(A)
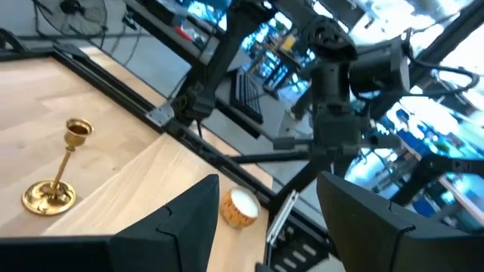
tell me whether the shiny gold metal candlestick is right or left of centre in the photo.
Left
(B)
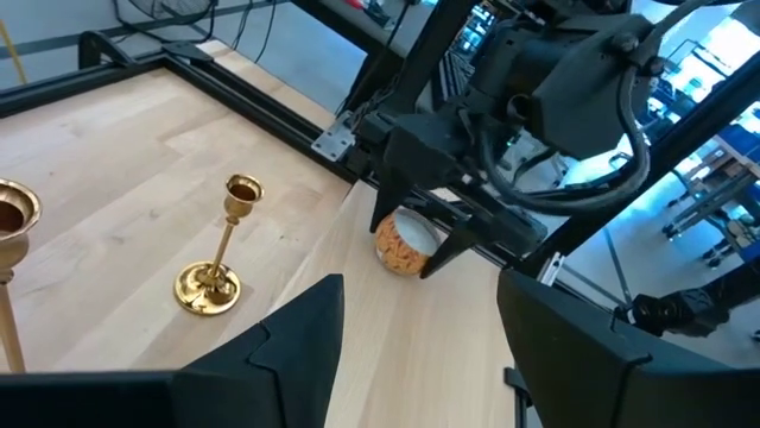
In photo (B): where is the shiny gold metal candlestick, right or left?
Left
